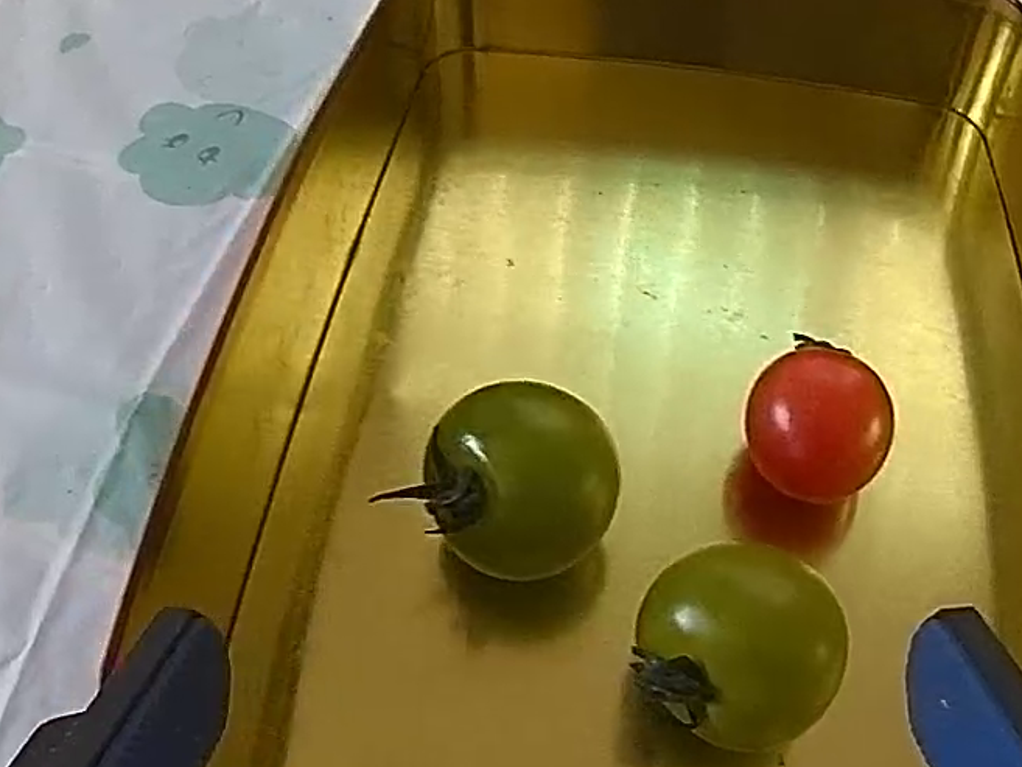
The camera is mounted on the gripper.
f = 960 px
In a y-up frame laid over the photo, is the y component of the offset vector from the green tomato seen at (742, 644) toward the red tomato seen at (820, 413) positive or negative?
positive
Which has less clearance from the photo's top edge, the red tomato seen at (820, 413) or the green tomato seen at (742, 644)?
the red tomato
